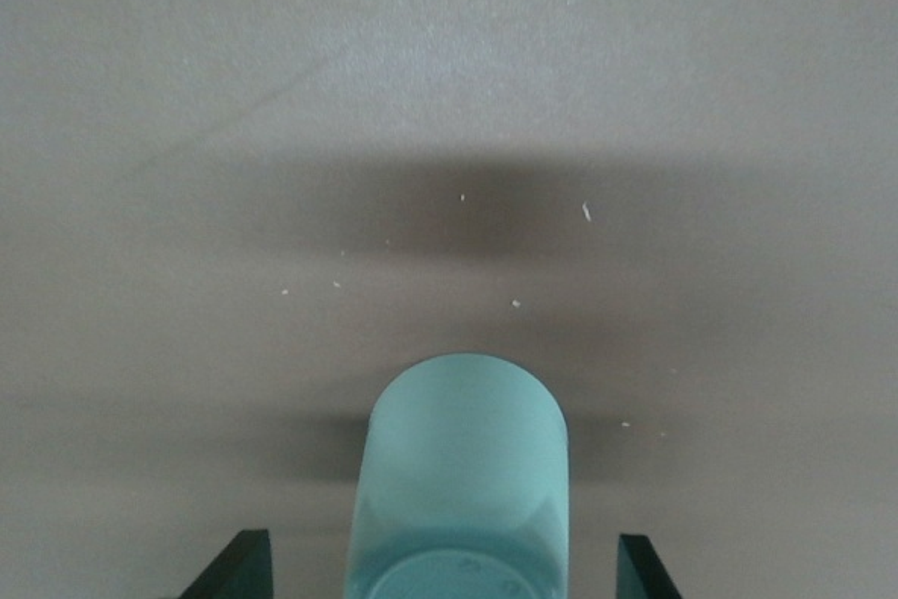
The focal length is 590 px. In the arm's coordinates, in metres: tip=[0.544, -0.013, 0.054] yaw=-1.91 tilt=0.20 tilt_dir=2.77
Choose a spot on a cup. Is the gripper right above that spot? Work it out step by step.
Cup: at (463, 531)
Going straight down, the gripper lands at: (450, 548)
Offset right in the picture ≈ 0.005 m
Offset up in the picture ≈ 0.022 m
Picture right, in the arm's axes = (cos(yaw), sin(yaw)) = (cos(-1.91), sin(-1.91)) = (-0.333, -0.943)
Picture up, in the arm's axes = (-sin(yaw), cos(yaw)) = (0.943, -0.333)
Move = offset right * picture right + offset up * picture up = 0.005 * (-0.333, -0.943) + 0.022 * (0.943, -0.333) = (0.019, -0.012) m
Goal = tip + move = (0.544, -0.013) + (0.019, -0.012) = (0.563, -0.025) m
Distance to move = sqrt(0.019^2 + (-0.012)^2) = 0.022 m
Lined up (within 0.02 m)? 0.022 >= 0.02, so no
